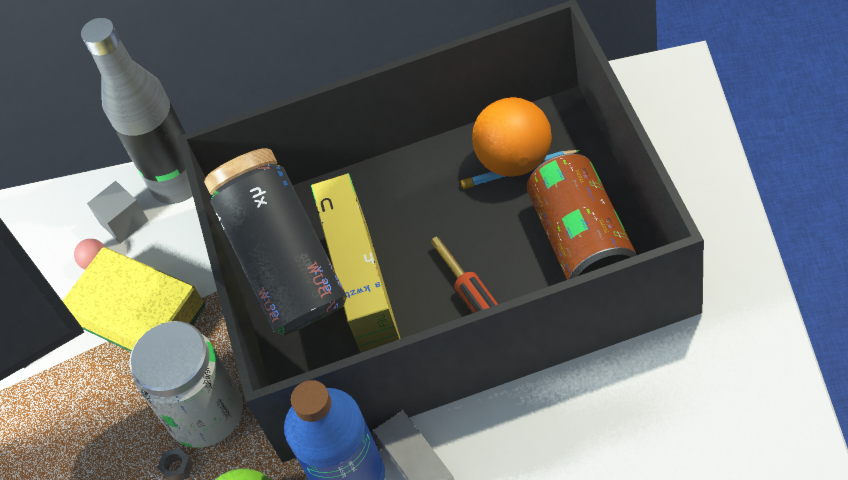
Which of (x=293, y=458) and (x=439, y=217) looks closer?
(x=293, y=458)

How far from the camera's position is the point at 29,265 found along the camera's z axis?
1.08m

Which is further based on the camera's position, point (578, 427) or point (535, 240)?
point (535, 240)

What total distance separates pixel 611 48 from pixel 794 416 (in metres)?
0.78

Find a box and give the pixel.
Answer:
(355,263)

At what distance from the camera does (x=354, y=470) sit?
110.6cm

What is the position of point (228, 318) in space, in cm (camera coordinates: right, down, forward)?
(-16.7, 6.7, 114.5)

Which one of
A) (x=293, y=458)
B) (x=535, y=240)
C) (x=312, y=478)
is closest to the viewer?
(x=312, y=478)

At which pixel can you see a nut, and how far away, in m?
(170,459), 1.208 m

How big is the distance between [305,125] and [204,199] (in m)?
0.13

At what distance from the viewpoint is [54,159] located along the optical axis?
1.84 m

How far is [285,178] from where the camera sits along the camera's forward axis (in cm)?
115.5

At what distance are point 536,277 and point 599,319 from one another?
0.11m

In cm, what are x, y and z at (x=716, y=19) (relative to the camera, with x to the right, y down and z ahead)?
(48.4, -36.5, 222.4)

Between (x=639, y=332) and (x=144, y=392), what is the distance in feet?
1.44

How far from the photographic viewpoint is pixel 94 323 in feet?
4.17

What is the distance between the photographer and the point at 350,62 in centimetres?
176.0

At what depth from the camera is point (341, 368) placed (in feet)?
3.61

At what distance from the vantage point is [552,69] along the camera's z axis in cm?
134.2
